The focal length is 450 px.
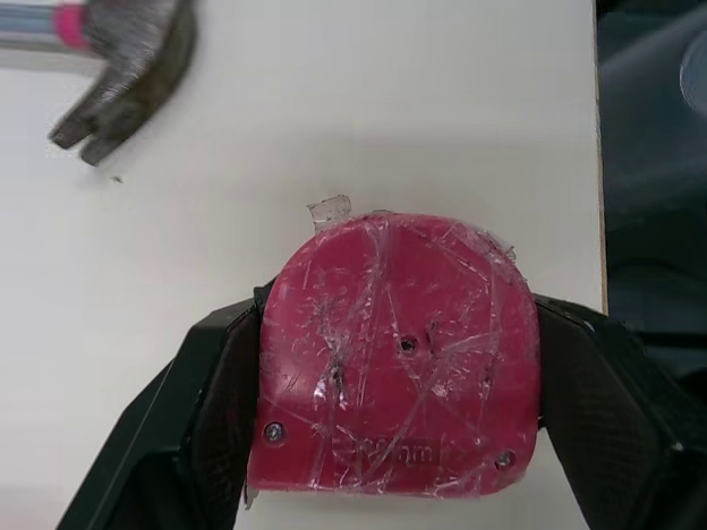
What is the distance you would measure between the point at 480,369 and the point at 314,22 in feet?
0.362

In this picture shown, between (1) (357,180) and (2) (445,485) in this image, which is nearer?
(2) (445,485)

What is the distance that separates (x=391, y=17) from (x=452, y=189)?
56 millimetres

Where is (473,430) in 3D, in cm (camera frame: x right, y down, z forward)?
(2.3, 3.1, 8.4)

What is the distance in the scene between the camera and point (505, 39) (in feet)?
0.435

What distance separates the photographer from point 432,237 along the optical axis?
0.089m

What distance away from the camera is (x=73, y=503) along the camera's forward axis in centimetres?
5.5

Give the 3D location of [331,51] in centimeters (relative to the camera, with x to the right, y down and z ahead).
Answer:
(-0.6, -6.3, 13.1)

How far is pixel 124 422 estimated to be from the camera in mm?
63

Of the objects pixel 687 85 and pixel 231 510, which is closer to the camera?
pixel 231 510

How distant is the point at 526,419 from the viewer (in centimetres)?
8.5

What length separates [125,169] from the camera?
124 millimetres

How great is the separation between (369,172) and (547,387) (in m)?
0.071

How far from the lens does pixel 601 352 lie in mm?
69

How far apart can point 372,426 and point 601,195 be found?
95 millimetres

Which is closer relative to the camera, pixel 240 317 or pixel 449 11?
pixel 240 317

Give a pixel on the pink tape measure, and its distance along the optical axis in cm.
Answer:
[393,345], 8.5 cm

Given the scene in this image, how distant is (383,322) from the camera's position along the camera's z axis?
86 millimetres
